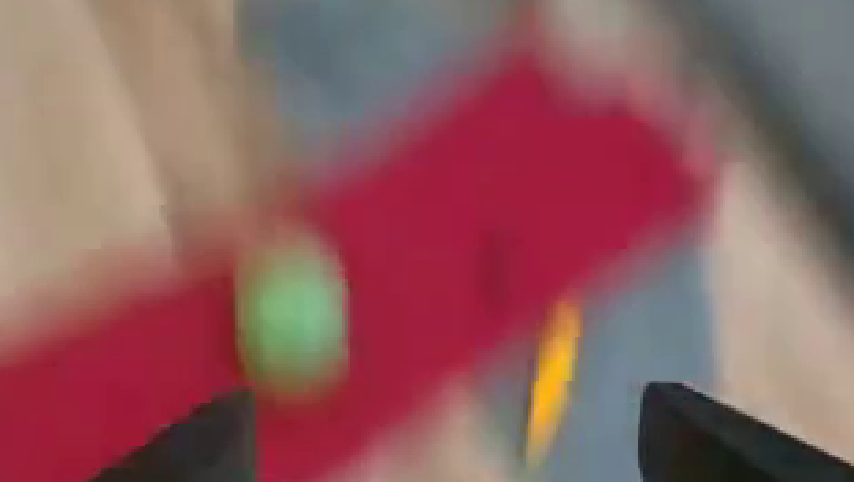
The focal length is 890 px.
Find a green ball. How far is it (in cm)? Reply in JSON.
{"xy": [294, 277], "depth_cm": 37.7}
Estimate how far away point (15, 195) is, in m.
0.37
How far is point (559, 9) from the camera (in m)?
0.52
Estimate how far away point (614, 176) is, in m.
0.47
